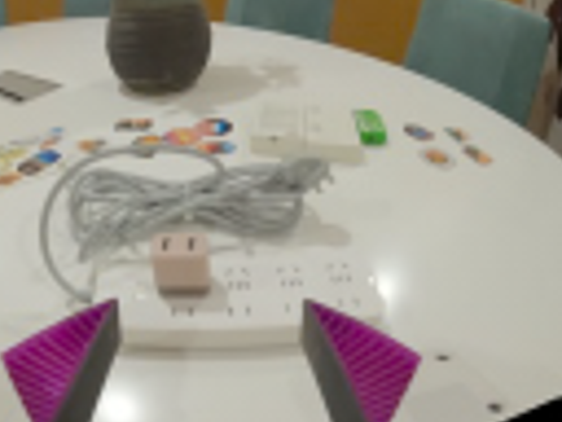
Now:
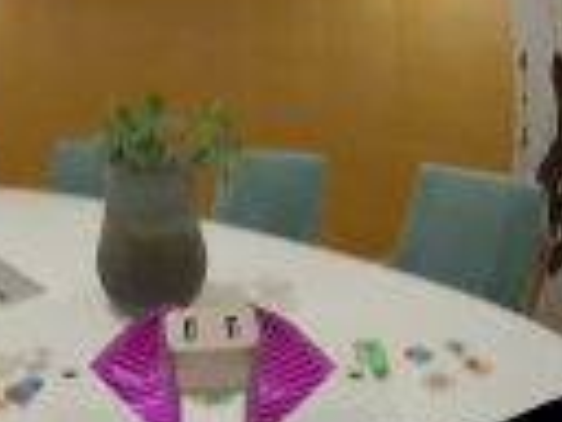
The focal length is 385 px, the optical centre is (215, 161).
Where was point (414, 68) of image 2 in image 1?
out of view
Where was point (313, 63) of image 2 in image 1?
out of view
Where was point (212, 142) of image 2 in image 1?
out of view
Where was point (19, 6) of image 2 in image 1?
out of view
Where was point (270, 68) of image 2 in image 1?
out of view
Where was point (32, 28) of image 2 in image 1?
out of view
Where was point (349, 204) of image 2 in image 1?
[363, 24]
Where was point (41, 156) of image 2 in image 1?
out of view
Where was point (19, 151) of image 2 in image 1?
out of view
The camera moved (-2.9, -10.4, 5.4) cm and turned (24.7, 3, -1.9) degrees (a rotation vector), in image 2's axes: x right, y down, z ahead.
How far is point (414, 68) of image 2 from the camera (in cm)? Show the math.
In image 1: out of view, so can't triangulate
Depth: about 216.1 cm
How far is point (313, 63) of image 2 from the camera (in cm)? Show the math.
In image 1: out of view, so can't triangulate
Depth: about 259.4 cm
